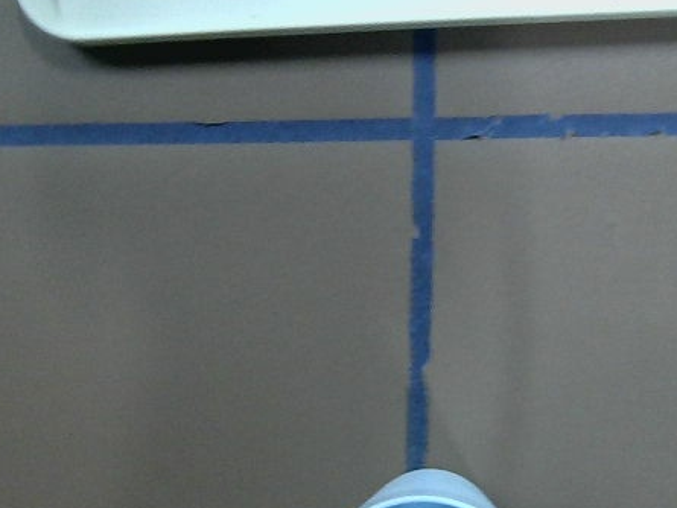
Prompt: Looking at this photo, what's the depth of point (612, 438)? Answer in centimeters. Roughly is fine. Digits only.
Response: 28

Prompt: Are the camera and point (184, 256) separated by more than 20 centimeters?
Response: Yes.

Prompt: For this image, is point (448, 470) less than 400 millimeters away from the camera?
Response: Yes.

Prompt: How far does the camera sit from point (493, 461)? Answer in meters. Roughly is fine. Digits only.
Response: 0.29

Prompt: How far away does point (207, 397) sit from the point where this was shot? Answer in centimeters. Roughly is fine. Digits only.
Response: 31

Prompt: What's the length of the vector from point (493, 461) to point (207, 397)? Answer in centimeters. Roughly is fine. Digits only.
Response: 13

